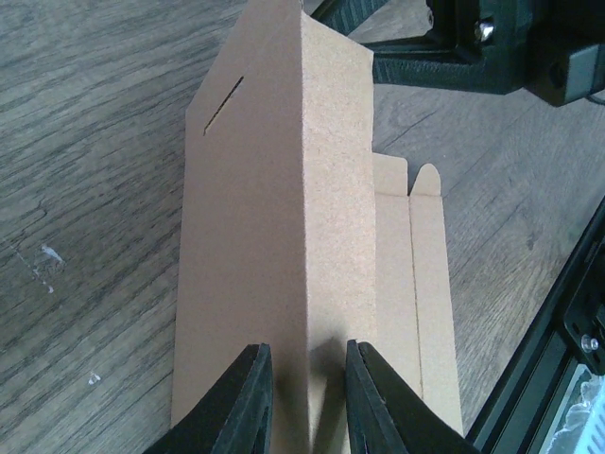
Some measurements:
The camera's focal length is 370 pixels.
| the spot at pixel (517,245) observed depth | 0.33 metres |
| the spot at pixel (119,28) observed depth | 0.21 metres |
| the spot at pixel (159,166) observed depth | 0.21 metres |
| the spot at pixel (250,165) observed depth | 0.13 metres |
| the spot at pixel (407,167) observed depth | 0.29 metres |
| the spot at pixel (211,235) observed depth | 0.16 metres |
